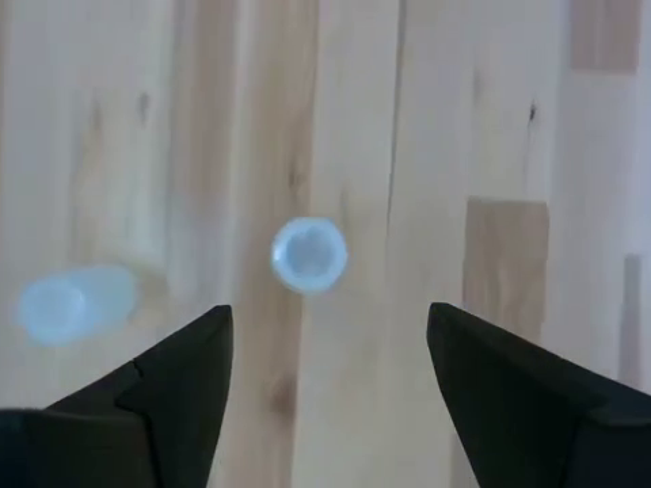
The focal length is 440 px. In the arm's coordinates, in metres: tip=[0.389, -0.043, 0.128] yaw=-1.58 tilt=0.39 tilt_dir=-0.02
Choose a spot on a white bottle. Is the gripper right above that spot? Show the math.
White bottle: pixel (308, 248)
Going straight down, the gripper lands at: (308, 295)
Error right in the image ≈ -0.002 m
Error up in the image ≈ 0.023 m
Image right, in the arm's axes = (cos(yaw), sin(yaw)) = (cos(-1.58), sin(-1.58)) = (-0.009, -1.000)
Image up, in the arm's axes = (-sin(yaw), cos(yaw)) = (1.000, -0.009)
Move = error right × image right + error up × image up = -0.002 × (-0.009, -1.000) + 0.023 × (1.000, -0.009) = (0.023, 0.002) m
Target = tip + move = (0.389, -0.043) + (0.023, 0.002) = (0.412, -0.041) m
Distance to move = √(0.023² + 0.002²) = 0.023 m
Lined up (within 0.02 m)? 0.023 ≥ 0.02, so no
